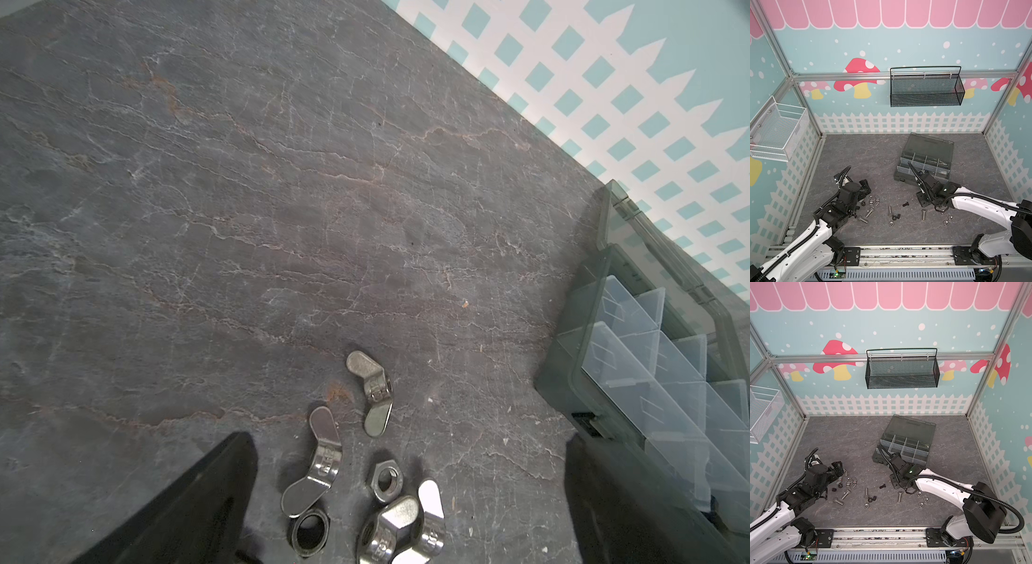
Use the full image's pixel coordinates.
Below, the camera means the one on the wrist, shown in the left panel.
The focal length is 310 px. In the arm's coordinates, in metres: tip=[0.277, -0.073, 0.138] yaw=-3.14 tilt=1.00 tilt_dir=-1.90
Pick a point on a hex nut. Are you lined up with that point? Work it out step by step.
Hex nut: at (386, 481)
Spot straight below the gripper: (312, 447)
Error right in the image ≈ 0.053 m
Error up in the image ≈ -0.020 m
Image right, in the arm's axes = (cos(yaw), sin(yaw)) = (cos(-3.14), sin(-3.14)) = (-1.000, -0.002)
Image up, in the arm's axes = (-sin(yaw), cos(yaw)) = (0.002, -1.000)
Move = error right × image right + error up × image up = 0.053 × (-1.000, -0.002) + (-0.020) × (0.002, -1.000) = (-0.053, 0.020) m
New position = tip + move = (0.277, -0.073) + (-0.053, 0.020) = (0.224, -0.053) m
Length of the move = √((-0.053)² + 0.020²) = 0.057 m
Lined up (within 0.02 m)? 0.057 ≥ 0.02, so no
